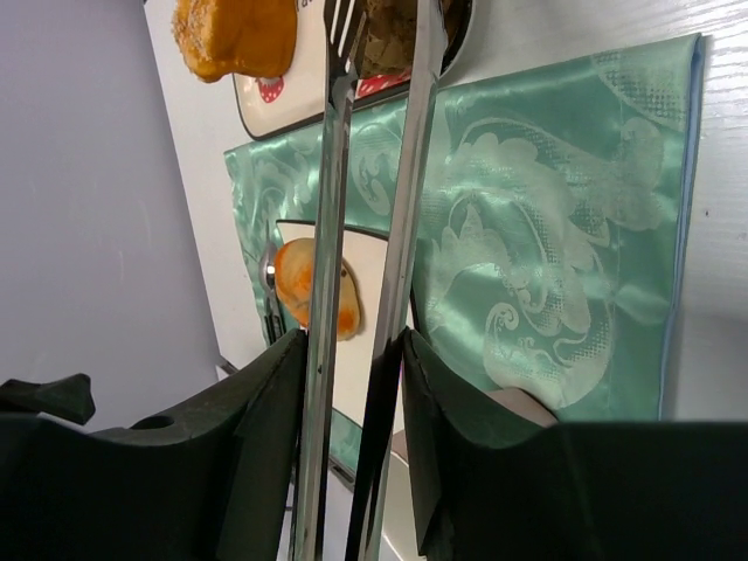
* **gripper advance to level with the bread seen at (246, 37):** 337 mm
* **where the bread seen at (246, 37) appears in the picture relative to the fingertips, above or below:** above
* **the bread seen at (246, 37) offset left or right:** 108 mm to the left
